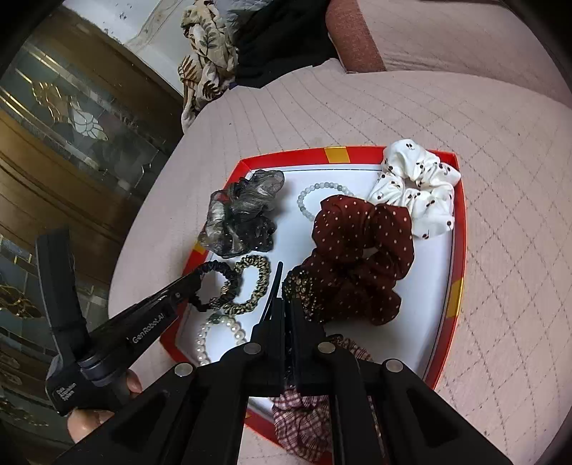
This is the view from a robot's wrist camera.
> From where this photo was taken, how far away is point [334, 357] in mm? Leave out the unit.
70
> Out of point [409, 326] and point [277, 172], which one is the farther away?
point [277, 172]
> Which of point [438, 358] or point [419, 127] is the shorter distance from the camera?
point [438, 358]
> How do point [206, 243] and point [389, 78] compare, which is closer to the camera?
point [206, 243]
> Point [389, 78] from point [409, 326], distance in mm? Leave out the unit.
392
